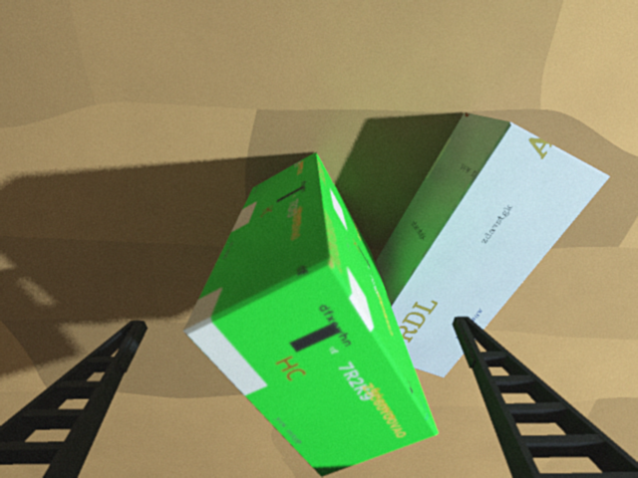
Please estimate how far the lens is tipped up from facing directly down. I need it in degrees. About 26°
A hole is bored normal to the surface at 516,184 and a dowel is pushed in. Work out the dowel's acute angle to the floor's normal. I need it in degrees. About 0°
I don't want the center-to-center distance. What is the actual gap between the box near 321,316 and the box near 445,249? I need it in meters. About 0.005 meters
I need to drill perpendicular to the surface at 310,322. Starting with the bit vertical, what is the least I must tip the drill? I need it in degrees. About 0°
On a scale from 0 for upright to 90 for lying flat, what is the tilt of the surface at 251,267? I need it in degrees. About 0°
